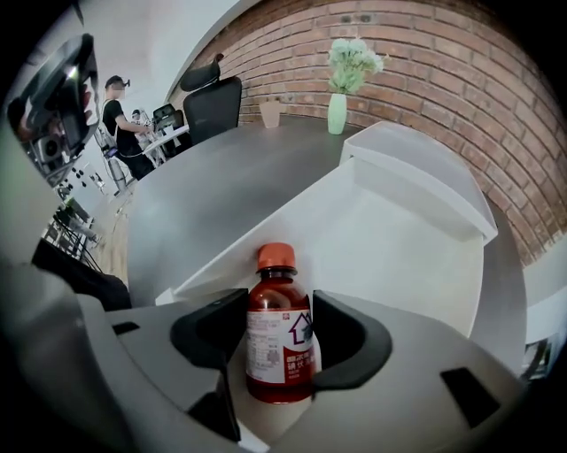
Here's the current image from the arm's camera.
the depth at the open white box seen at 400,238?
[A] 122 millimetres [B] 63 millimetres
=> [A]
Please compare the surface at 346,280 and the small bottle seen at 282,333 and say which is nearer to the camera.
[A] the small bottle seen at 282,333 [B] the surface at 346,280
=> [A]
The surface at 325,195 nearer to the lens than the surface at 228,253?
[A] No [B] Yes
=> [A]
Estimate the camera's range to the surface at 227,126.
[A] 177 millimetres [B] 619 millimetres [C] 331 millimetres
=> [B]
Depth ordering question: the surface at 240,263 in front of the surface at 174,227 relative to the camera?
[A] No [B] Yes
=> [B]
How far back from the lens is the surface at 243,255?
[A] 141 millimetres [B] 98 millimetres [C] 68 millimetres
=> [B]
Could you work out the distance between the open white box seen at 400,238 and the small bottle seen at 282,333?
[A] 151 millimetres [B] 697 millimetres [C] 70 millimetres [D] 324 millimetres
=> [A]
